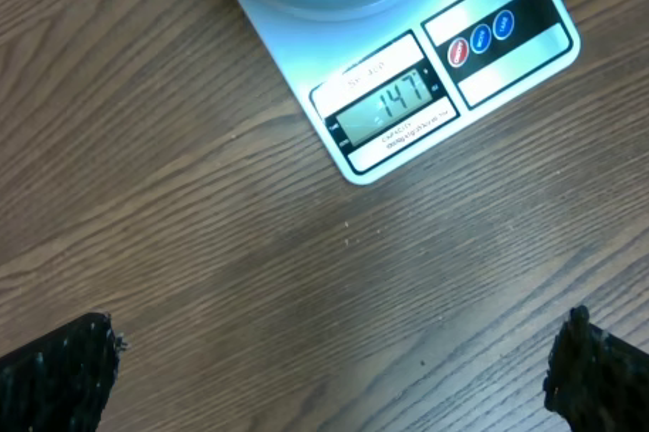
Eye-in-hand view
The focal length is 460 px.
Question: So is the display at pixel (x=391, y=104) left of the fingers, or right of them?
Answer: right

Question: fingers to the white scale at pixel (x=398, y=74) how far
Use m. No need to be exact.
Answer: ~0.19 meters

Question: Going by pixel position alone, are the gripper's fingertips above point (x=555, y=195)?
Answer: no

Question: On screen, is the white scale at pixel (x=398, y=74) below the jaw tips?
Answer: no

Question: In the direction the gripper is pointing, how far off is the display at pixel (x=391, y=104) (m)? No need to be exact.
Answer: ~0.18 meters

